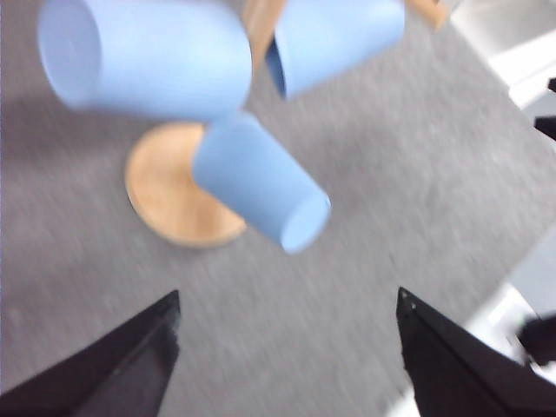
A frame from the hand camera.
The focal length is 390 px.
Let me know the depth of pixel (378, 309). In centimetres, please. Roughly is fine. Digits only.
50
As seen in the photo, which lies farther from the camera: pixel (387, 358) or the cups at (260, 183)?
pixel (387, 358)
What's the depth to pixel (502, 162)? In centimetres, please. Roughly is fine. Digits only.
73
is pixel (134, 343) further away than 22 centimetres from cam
No
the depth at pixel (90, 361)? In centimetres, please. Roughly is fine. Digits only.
8
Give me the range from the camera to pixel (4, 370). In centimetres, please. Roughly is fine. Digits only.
34
